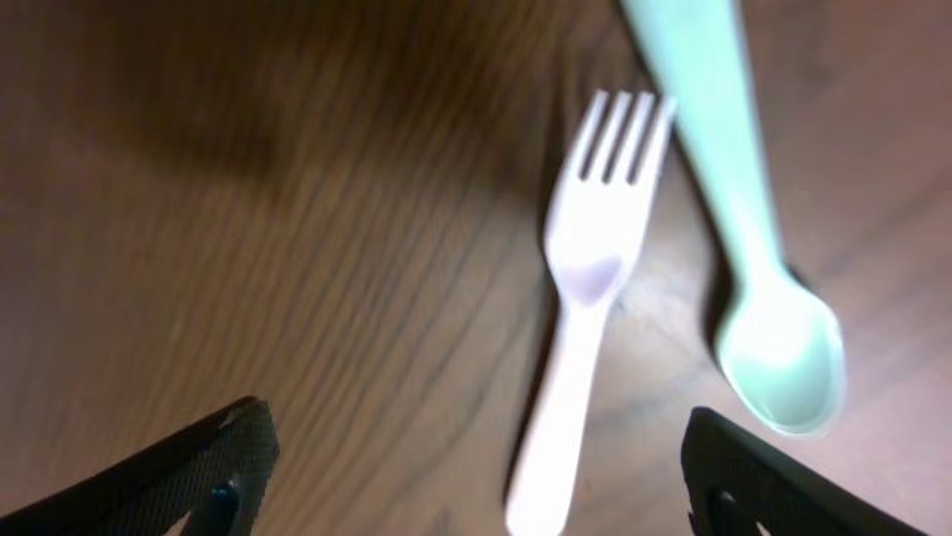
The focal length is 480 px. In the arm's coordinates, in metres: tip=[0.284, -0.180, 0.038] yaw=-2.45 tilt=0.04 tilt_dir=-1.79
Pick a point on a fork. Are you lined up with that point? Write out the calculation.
Fork: at (597, 222)
Going straight down, the gripper lands at: (467, 315)
Offset right in the picture ≈ 0.036 m
Offset up in the picture ≈ 0.029 m
Picture right, in the arm's axes = (cos(yaw), sin(yaw)) = (cos(-2.45), sin(-2.45)) = (-0.770, -0.638)
Picture up, in the arm's axes = (-sin(yaw), cos(yaw)) = (0.638, -0.770)
Move = offset right · picture right + offset up · picture up = 0.036 · (-0.770, -0.638) + 0.029 · (0.638, -0.770) = (-0.009, -0.045) m
New position = tip + move = (0.284, -0.180) + (-0.009, -0.045) = (0.275, -0.225) m
Length of the move = √((-0.009)² + (-0.045)²) = 0.046 m
Lined up (within 0.02 m)? 0.046 ≥ 0.02, so no
